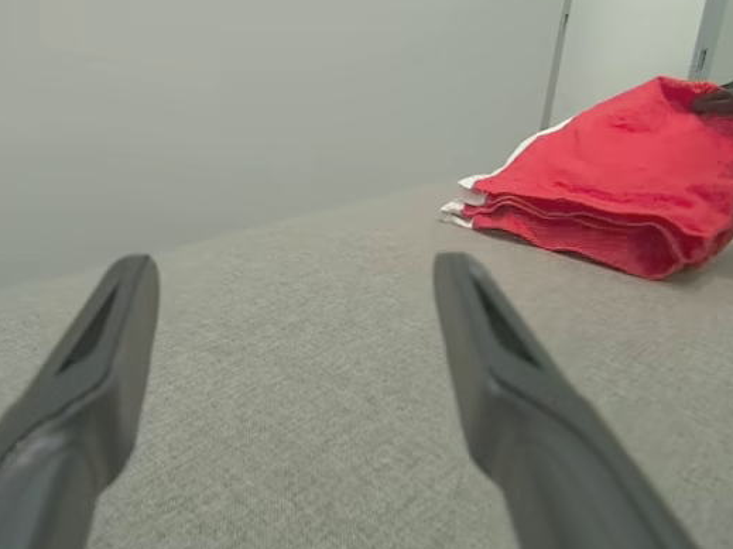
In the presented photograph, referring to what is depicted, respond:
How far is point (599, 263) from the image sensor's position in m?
0.426

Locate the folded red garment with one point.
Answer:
(650, 182)

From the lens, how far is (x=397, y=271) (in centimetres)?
37.9

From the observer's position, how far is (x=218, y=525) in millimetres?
184

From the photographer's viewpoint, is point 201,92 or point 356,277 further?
point 201,92

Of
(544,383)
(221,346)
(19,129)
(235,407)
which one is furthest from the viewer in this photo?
(19,129)

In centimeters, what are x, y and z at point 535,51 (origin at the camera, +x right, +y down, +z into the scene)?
(29.0, -38.2, 118.3)

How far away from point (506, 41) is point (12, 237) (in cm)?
81.9

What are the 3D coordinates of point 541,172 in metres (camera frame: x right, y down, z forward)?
(0.112, -0.065, 0.448)

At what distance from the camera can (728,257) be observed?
18.88 inches

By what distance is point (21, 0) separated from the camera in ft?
1.712

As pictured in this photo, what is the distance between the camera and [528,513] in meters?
0.077

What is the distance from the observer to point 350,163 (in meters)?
0.900

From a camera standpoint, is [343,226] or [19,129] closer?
[343,226]

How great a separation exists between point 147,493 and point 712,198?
1.161 feet

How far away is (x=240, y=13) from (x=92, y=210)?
253 millimetres

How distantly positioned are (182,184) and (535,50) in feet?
2.421

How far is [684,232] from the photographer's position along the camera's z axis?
1.276 feet
